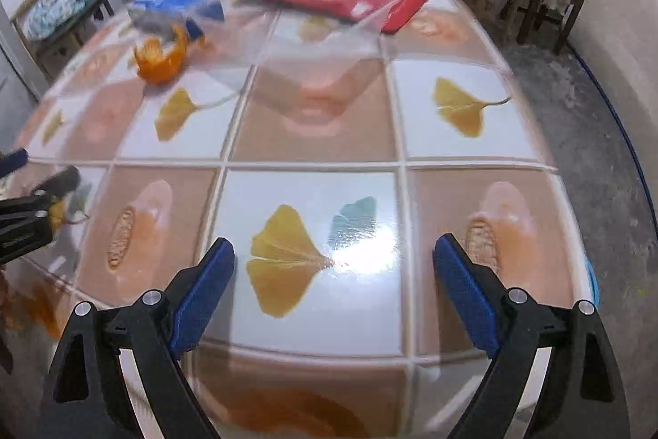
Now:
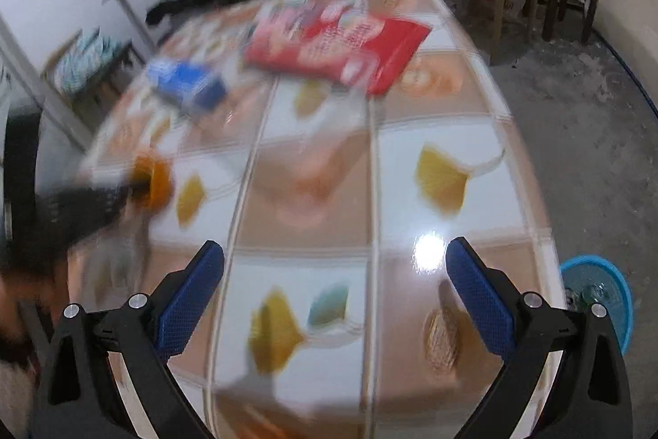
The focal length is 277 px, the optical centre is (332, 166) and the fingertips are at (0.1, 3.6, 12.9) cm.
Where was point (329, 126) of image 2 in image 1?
[341, 50]
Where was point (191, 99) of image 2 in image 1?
[184, 20]
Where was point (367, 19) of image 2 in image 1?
out of view
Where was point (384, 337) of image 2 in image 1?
[422, 254]
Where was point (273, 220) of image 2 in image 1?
[277, 133]
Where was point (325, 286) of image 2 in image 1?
[347, 202]
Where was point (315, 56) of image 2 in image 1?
out of view
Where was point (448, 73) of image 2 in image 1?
[453, 28]
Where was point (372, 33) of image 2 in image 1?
out of view
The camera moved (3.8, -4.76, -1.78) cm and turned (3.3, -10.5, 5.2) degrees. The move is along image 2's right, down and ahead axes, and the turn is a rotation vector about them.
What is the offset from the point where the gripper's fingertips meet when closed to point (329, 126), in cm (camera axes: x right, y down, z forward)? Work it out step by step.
Match in image 1: (341, 50)
Lens distortion: too large to triangulate
Estimated depth ≈ 22.1 cm
Right of the camera = (x − centre x) × depth / focal length = (329 − 332) × 22.1 / 277 = -0.2 cm
Down from the camera = (y − centre y) × depth / focal length = (126 − 166) × 22.1 / 277 = -3.2 cm
Offset = (right, down, depth) − fingertips = (-0.2, -3.2, 22.1) − (0.1, 3.6, 12.9) = (-0.3, -6.8, 9.2) cm
Would closing now pinch that exact spot? no
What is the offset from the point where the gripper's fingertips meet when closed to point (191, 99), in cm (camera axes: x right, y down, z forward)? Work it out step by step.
Match in image 1: (184, 20)
Lens distortion: too large to triangulate
Estimated depth ≈ 26.1 cm
Right of the camera ≈ -15.1 cm
Down from the camera ≈ -7.2 cm
Offset = (right, down, depth) − fingertips = (-15.1, -7.2, 26.1) − (0.1, 3.6, 12.9) = (-15.2, -10.8, 13.2) cm
Would closing now pinch that exact spot? no
